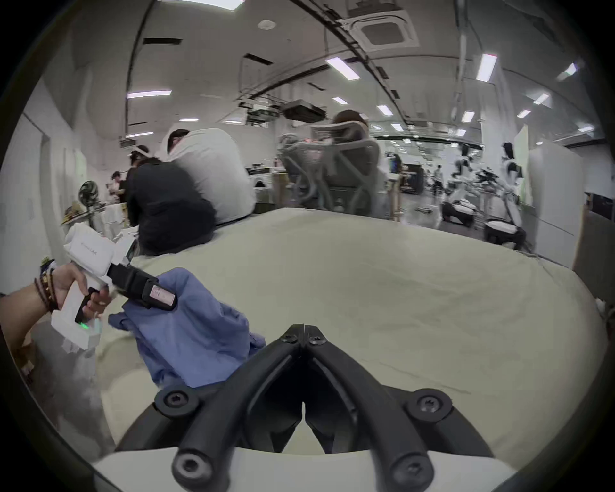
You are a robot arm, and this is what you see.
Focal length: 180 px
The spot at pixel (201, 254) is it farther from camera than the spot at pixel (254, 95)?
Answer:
No
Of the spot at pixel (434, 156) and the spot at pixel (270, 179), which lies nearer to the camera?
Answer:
The spot at pixel (270, 179) is closest.
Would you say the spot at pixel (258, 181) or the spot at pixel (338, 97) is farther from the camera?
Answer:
Farther: the spot at pixel (338, 97)
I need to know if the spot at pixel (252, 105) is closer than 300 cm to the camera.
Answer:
No
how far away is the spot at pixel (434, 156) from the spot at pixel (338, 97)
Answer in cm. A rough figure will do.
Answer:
Best guess: 434 cm.
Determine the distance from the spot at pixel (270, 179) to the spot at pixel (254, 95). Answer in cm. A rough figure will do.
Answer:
About 499 cm apart.
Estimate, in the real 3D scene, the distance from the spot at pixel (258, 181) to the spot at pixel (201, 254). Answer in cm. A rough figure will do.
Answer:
It comes to 236 cm.
